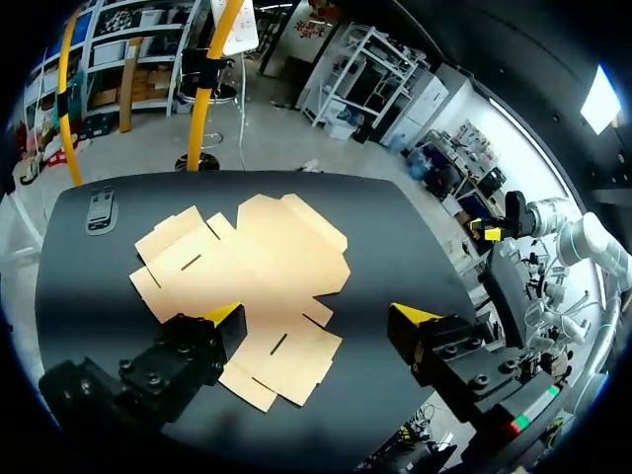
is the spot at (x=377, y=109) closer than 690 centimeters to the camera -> yes
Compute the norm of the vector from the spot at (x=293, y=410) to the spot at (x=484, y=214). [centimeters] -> 458.0 centimeters
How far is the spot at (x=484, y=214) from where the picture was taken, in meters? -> 3.225 meters
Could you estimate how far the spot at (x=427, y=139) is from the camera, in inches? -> 153.2 inches
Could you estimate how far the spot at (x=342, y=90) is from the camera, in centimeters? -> 249.4 centimeters
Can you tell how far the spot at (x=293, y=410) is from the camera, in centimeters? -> 22.1 centimeters
